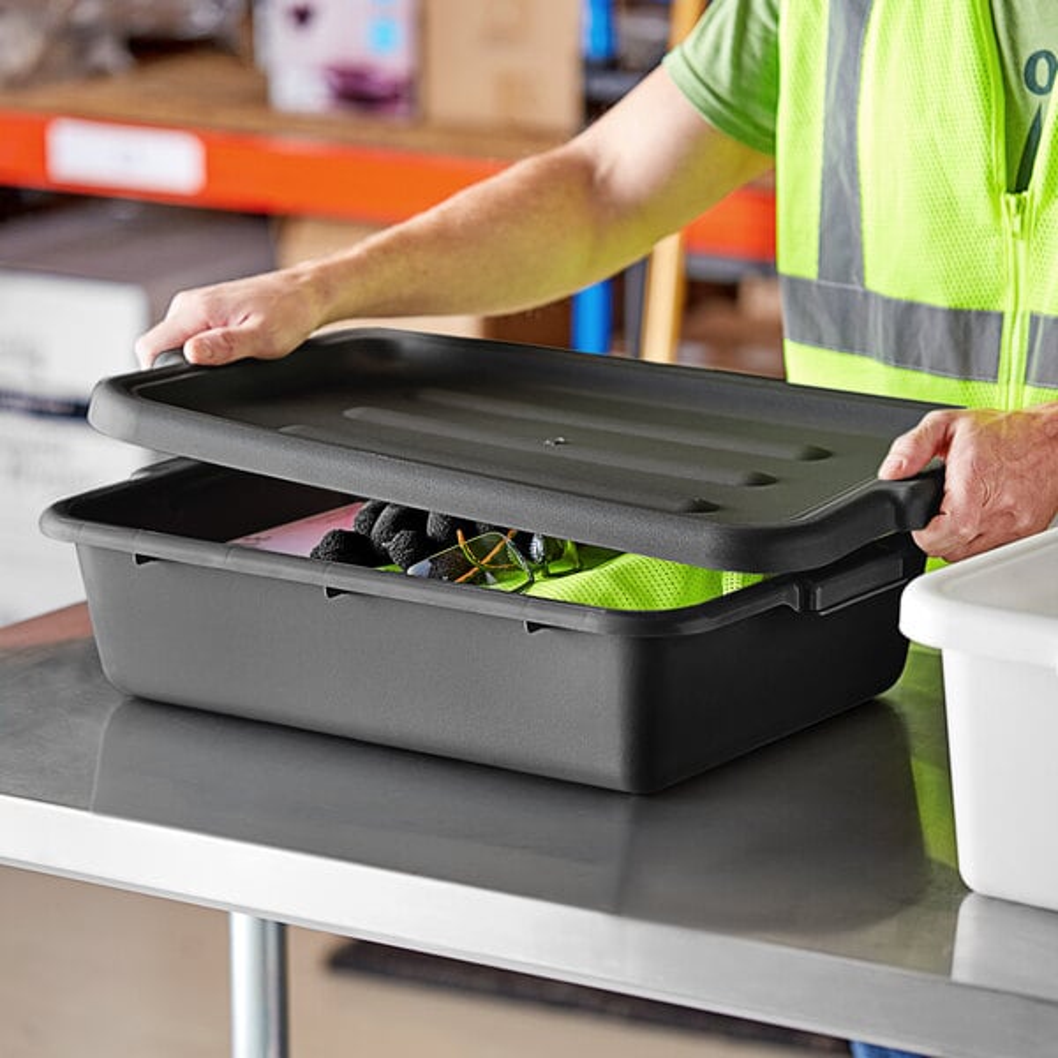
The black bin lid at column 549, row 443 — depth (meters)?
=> Looks like 2.267 m.
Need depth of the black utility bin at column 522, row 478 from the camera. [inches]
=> 85.3 in.
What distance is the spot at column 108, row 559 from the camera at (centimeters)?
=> 227.5 cm.
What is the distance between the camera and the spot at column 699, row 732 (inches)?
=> The camera is 85.3 in from the spot at column 699, row 732.
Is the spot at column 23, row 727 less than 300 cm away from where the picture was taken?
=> Yes.
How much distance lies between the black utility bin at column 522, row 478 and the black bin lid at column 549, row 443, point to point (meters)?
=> approx 0.105 m
